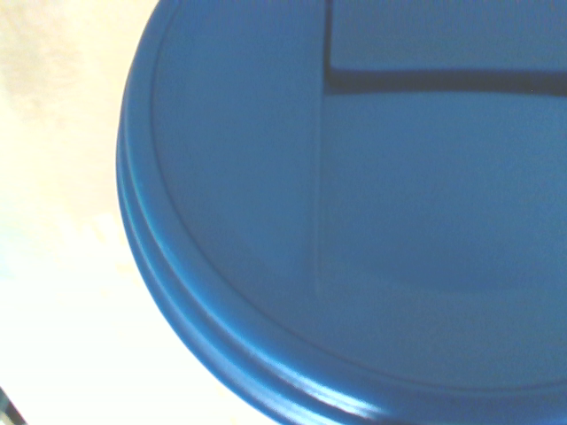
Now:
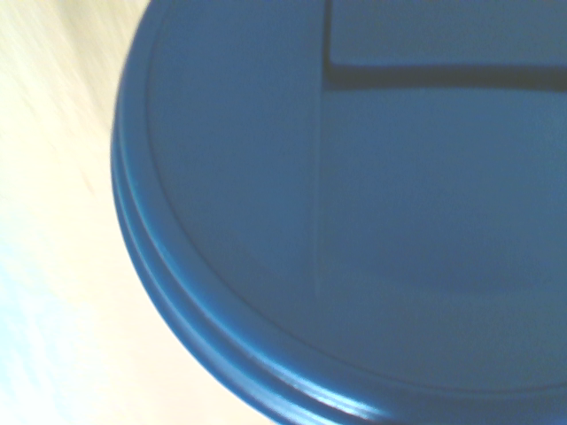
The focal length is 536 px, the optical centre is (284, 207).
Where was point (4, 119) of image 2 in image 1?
[105, 114]
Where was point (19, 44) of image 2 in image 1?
[122, 32]
